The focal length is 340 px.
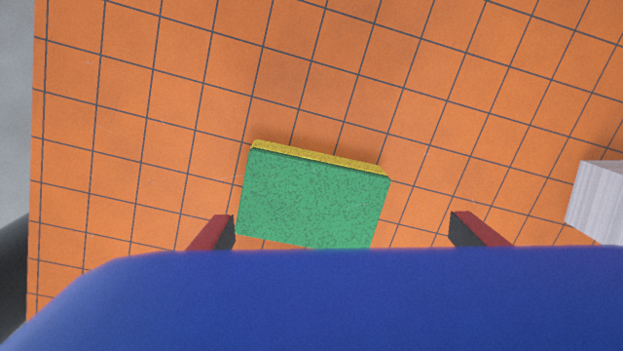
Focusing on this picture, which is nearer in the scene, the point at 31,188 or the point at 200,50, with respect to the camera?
the point at 200,50

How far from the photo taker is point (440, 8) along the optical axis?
0.212 m

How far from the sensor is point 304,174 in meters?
0.213

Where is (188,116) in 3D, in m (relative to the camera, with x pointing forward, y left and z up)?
(0.226, 0.081, 0.039)

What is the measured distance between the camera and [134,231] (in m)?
0.251

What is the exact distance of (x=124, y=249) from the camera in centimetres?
25.6

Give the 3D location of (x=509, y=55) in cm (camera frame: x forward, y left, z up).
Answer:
(22.3, -12.9, 7.8)

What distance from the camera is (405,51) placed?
8.64 inches

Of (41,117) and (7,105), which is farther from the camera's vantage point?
(7,105)

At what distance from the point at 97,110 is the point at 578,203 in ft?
1.117

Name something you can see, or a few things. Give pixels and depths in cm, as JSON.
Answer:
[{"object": "sponge", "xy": [310, 198], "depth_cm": 21.8}]

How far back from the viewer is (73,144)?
22.9 cm

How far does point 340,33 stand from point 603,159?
0.212 meters

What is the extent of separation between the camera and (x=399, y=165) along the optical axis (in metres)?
0.244

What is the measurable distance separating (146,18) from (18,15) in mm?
560

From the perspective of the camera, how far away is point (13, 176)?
65.2cm

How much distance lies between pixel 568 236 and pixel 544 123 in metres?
0.098

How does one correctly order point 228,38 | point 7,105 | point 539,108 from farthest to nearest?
point 7,105 → point 539,108 → point 228,38
